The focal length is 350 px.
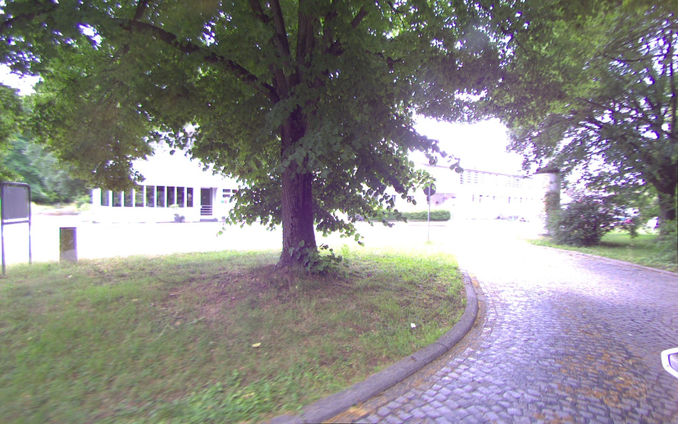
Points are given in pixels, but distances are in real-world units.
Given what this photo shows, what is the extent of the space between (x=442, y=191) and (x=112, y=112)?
52.1 m

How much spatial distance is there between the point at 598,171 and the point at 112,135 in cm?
2026

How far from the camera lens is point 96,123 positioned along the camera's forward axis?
27.6 feet

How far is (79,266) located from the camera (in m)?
7.53

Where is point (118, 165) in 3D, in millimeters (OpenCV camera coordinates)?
(-4402, -923, 6854)

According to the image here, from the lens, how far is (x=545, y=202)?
60.4 ft

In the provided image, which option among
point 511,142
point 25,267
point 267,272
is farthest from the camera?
point 511,142

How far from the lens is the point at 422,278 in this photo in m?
7.36

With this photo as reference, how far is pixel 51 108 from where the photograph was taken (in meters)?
7.08

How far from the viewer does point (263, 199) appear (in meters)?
7.19

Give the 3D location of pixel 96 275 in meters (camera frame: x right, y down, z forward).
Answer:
(-4.67, 1.11, 6.62)

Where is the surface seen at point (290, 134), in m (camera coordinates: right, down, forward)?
(-0.95, -1.43, 6.49)

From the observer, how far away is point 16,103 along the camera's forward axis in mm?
6476

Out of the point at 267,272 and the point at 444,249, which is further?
the point at 444,249

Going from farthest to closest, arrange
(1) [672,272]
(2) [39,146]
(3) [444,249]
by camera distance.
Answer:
(3) [444,249]
(1) [672,272]
(2) [39,146]

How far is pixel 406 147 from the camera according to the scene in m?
4.45

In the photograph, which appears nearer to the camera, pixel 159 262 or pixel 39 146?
pixel 39 146

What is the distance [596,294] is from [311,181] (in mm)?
5930

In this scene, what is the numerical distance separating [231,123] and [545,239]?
1592 centimetres

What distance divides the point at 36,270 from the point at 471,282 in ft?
29.2

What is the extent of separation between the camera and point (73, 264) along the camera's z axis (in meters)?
7.65

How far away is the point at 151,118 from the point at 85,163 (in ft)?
4.58

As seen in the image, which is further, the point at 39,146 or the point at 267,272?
the point at 39,146
